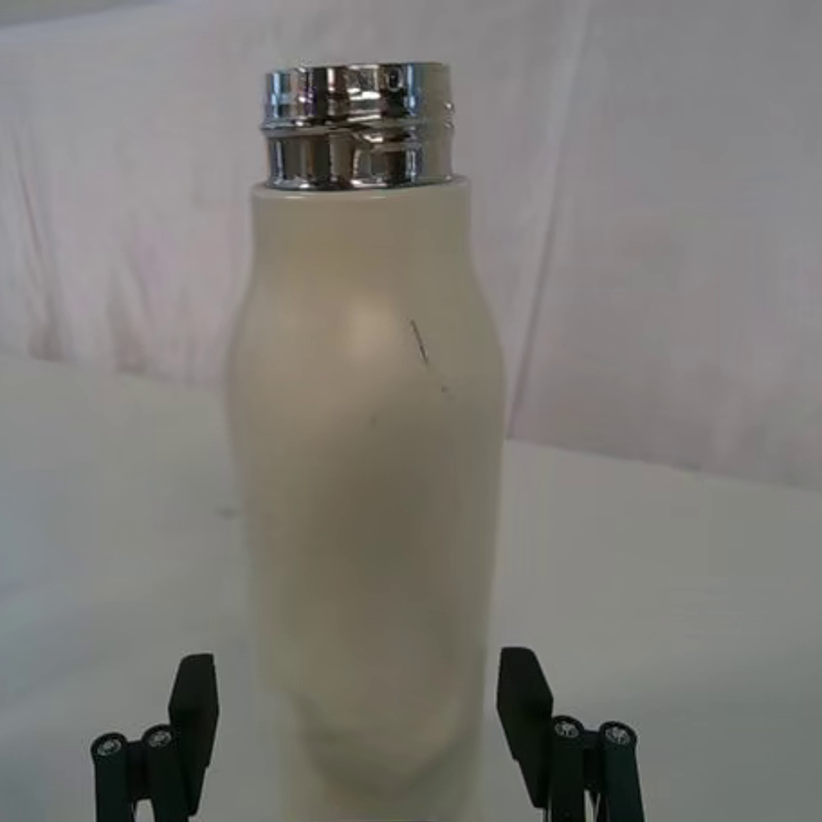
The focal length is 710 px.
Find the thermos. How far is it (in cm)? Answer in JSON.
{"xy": [365, 469], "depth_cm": 15.0}
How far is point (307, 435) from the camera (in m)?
0.150
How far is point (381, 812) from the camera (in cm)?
19.5
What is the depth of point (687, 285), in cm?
43.3
